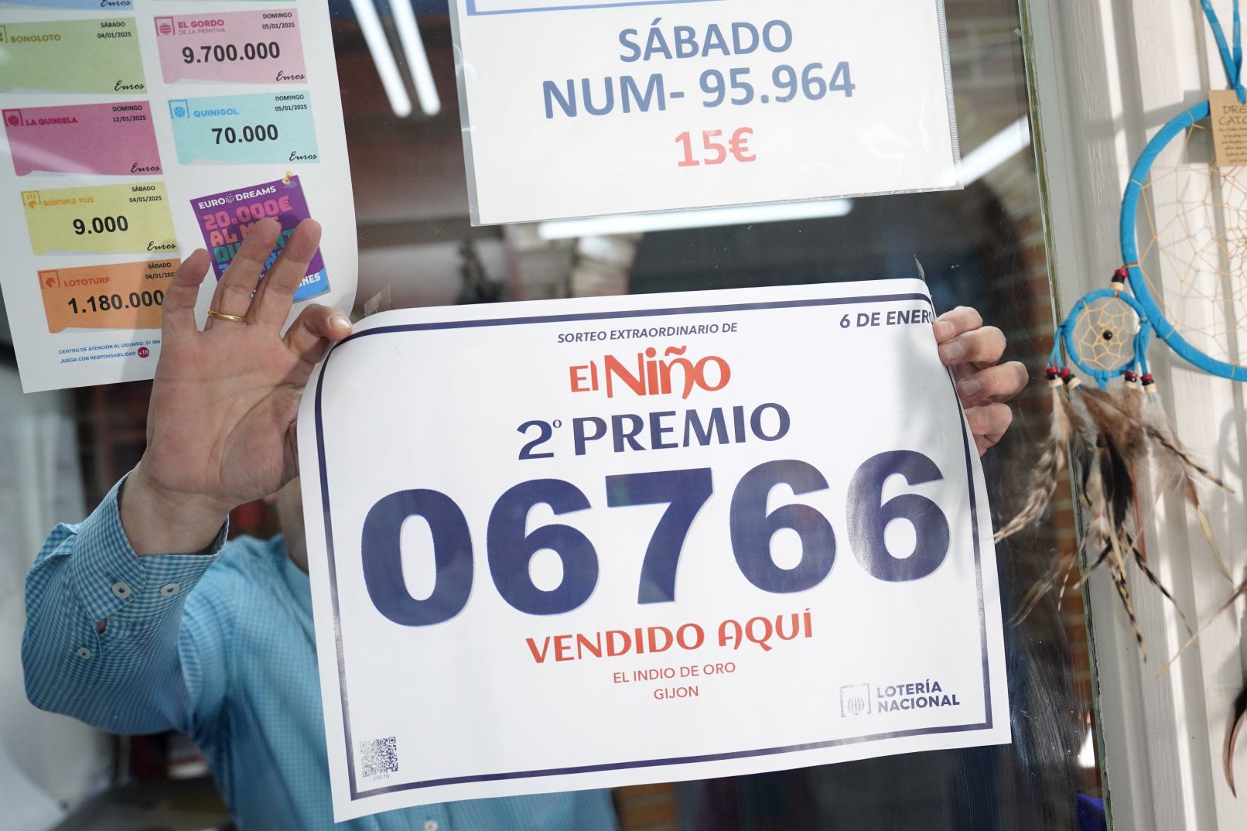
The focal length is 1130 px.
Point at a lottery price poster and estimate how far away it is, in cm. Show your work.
Location: (643, 542)
Endpoints: (316, 566), (988, 519)
Size in pixels = sqrt((988 - 316)**2 + (566 - 519)**2) = 674 px
Real size ~ 41.5 cm
Distance = focal length * real size / size in pixels = 1130 * 41.5 / 674 = 69.6 cm
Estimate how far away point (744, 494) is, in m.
0.70
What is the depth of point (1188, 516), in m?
0.69
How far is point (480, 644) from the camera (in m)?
0.69
